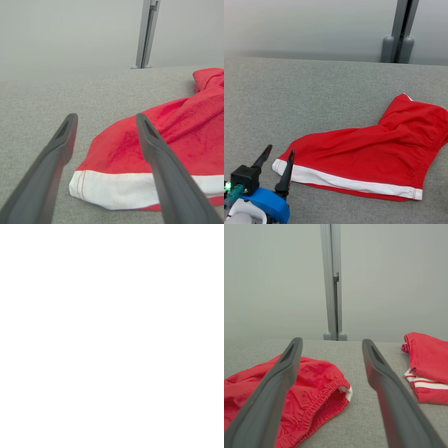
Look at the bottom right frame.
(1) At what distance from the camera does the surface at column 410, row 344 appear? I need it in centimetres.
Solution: I'd say 31.3 centimetres.
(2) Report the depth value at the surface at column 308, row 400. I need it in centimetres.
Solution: Approximately 19.7 centimetres.
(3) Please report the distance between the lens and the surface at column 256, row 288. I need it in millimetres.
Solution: The depth is 656 millimetres.
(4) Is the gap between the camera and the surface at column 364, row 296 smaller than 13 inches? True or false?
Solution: False.
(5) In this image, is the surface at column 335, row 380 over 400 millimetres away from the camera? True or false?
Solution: False.
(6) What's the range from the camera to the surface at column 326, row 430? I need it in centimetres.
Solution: Approximately 19.2 centimetres.
